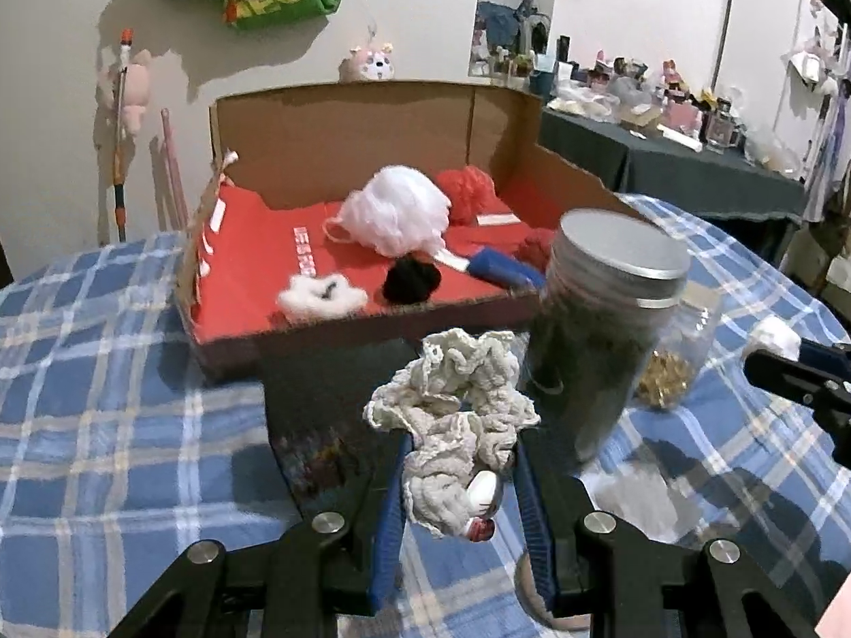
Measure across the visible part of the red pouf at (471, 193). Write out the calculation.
True size: about 5.1 cm
Edges: (462, 168), (479, 215)
Size in pixels = sqrt((479 - 462)^2 + (215 - 168)^2) = 50 px
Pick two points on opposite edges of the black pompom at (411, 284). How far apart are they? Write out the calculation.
True size: about 3.5 cm
Edges: (387, 275), (433, 292)
Size in pixels = sqrt((433 - 387)^2 + (292 - 275)^2) = 49 px
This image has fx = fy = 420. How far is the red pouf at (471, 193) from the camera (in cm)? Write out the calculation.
Depth = focal length * true size / size in pixels = 420 * 5.1 / 50 = 42.8 cm
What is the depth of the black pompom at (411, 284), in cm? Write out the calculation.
Depth = focal length * true size / size in pixels = 420 * 3.5 / 49 = 30.0 cm
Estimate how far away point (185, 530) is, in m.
0.152
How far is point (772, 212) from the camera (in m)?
1.215
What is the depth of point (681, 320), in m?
0.225
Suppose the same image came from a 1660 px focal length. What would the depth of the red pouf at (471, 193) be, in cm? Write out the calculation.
Depth = focal length * true size / size in pixels = 1660 * 5.1 / 50 = 169.3 cm
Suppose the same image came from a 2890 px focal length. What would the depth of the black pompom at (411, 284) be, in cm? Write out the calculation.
Depth = focal length * true size / size in pixels = 2890 * 3.5 / 49 = 206.4 cm
